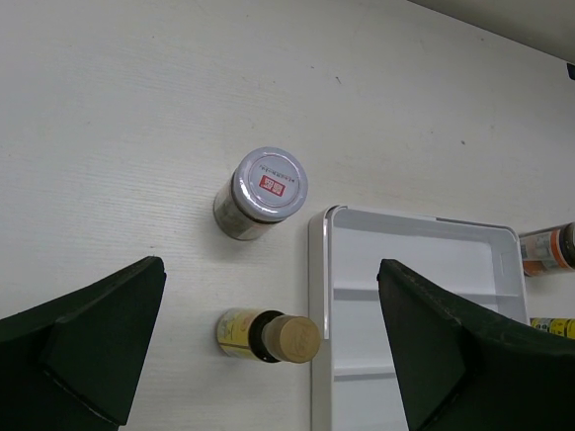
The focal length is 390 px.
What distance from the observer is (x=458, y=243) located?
495 mm

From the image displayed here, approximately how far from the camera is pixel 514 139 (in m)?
0.596

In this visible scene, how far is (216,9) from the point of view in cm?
45.1

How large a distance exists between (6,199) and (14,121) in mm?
73

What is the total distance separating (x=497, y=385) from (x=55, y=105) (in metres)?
0.407

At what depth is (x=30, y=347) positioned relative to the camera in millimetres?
73

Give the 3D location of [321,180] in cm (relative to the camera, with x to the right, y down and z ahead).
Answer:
(3.9, -4.0, 44.7)

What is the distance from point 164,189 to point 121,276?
10.58 inches

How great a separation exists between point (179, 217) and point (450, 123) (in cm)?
40.1

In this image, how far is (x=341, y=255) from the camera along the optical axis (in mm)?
422

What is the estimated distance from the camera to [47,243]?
1.072 ft

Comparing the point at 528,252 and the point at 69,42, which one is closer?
the point at 69,42

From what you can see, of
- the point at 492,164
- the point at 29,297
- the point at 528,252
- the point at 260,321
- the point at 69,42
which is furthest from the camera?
the point at 492,164

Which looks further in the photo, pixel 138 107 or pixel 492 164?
pixel 492 164

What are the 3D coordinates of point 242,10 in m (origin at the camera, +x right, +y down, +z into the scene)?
(-0.054, -0.245, 0.465)

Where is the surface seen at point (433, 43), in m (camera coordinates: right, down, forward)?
(0.217, -0.256, 0.580)

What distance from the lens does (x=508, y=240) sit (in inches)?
19.29

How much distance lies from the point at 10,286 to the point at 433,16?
0.643m

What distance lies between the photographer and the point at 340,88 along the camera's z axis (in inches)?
19.34

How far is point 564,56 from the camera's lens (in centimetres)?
71.9

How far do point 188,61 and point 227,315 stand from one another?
27.2cm

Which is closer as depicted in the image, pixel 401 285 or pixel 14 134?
pixel 401 285

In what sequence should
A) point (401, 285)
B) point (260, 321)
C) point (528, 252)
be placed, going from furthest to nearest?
1. point (528, 252)
2. point (260, 321)
3. point (401, 285)
